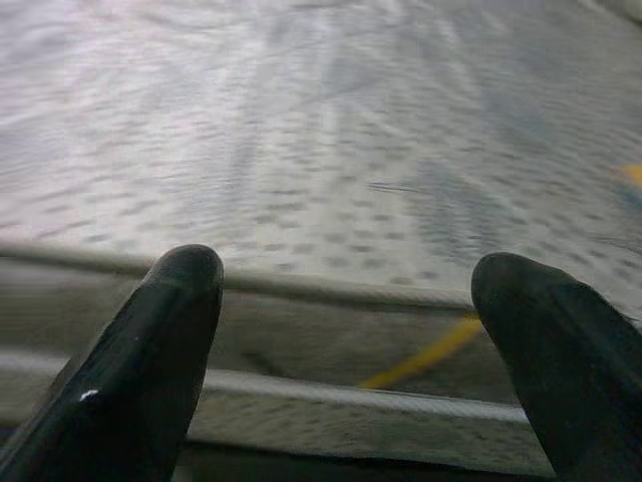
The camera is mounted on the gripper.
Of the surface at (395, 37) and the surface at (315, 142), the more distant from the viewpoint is the surface at (395, 37).
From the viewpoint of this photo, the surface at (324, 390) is 18.7 cm away.
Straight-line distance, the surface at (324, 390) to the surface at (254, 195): 10.0 cm.
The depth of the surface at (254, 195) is 20.6 cm.
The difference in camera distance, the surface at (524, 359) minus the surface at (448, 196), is -13.2 cm.
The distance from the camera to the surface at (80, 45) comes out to 30.6 cm.
